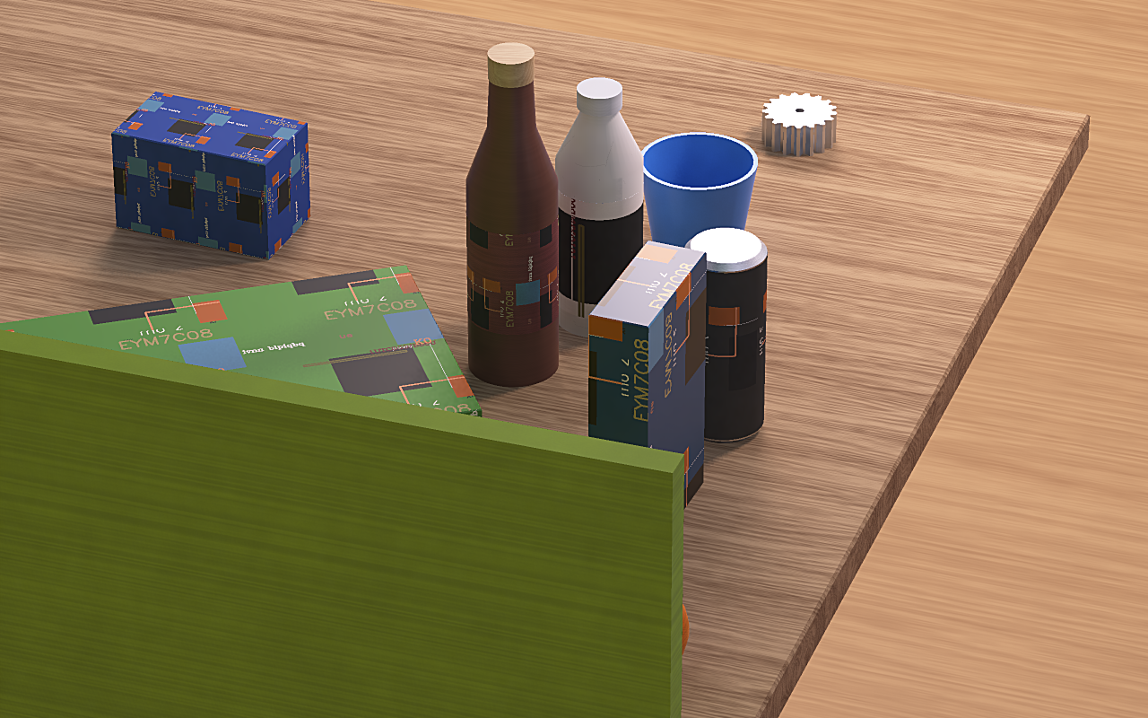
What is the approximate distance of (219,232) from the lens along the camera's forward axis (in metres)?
3.48

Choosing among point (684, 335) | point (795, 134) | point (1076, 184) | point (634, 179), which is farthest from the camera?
point (1076, 184)

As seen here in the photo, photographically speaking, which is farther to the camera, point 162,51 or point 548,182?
point 162,51

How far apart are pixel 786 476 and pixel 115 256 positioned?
53.2 centimetres

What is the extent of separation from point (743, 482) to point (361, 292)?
294 millimetres

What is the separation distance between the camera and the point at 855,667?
4.16 metres

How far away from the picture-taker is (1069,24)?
5.14 m

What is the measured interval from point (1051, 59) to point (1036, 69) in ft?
0.09

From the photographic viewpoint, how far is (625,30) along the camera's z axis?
5.13m

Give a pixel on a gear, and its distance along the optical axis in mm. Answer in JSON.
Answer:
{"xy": [799, 125], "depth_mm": 3595}

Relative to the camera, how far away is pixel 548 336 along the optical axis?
10.911ft

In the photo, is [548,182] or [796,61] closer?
[548,182]

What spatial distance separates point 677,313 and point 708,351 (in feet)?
0.41

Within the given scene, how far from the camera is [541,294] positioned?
330.4cm

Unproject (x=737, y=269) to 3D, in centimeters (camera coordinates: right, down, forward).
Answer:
(10.3, -5.6, 320.3)

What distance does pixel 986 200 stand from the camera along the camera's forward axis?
3.55m

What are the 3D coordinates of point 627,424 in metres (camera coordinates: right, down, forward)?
(0.033, 0.040, 3.106)

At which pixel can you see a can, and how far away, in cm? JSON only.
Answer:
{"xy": [734, 333], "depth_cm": 322.6}

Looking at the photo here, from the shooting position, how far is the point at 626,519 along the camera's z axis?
2718 mm
